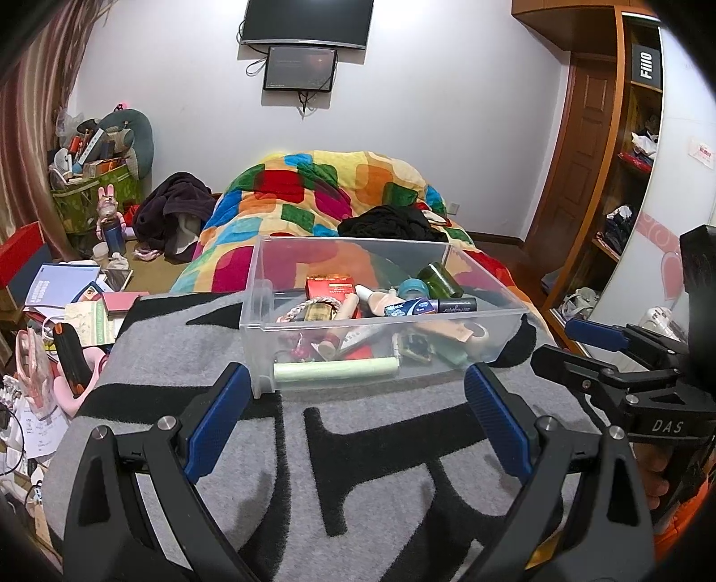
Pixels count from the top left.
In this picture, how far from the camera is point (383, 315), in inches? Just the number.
11.8

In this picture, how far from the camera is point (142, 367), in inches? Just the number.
7.4

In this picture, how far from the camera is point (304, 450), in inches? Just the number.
6.6

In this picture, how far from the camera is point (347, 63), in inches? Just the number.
49.0

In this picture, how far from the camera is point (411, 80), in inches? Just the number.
53.9

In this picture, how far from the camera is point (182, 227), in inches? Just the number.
30.4

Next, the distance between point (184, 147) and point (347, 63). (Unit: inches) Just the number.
44.7

